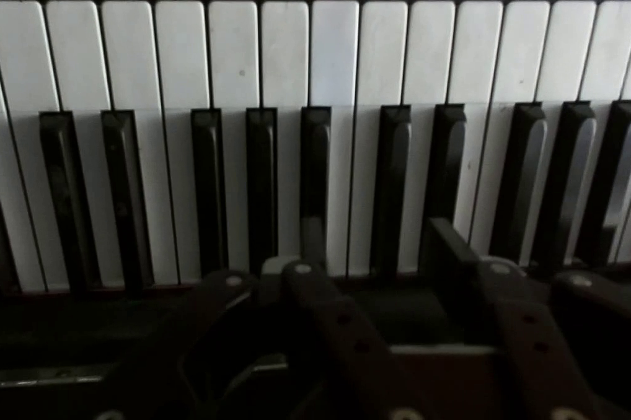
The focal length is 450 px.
how long the black key seen at x=58, y=131 in real life
(A) 9.5 cm (B) 6.3 cm

A

Say the depth of the black key seen at x=58, y=131.
(A) 20.9 cm (B) 80.9 cm (C) 159.0 cm (D) 41.1 cm

A

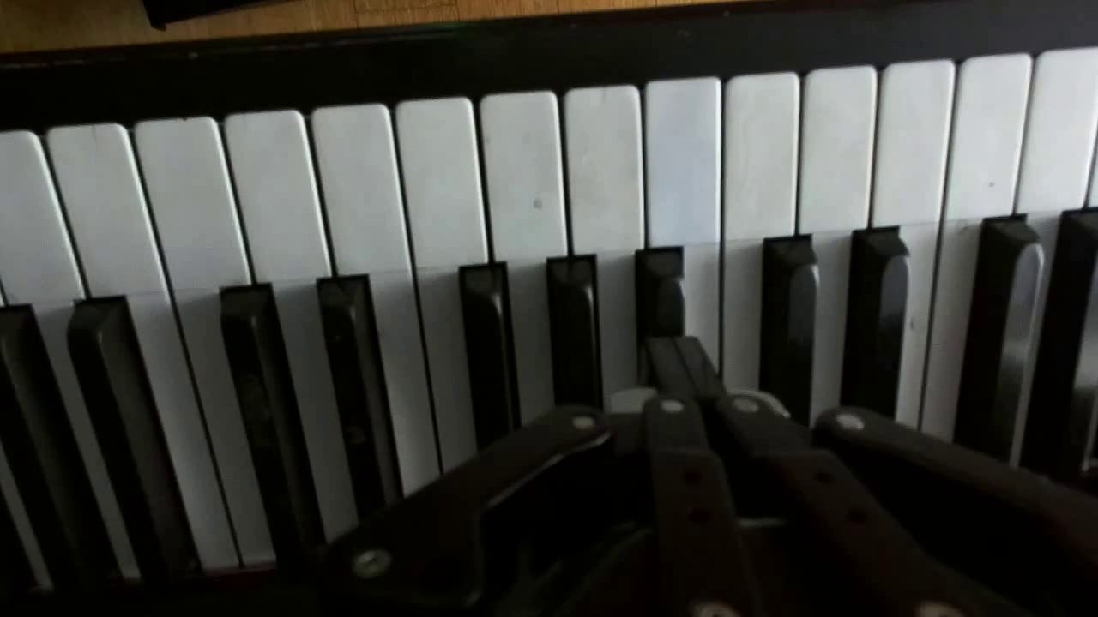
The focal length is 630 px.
Say the depth of the black key seen at x=105, y=350.
(A) 30.2 cm (B) 17.9 cm

B

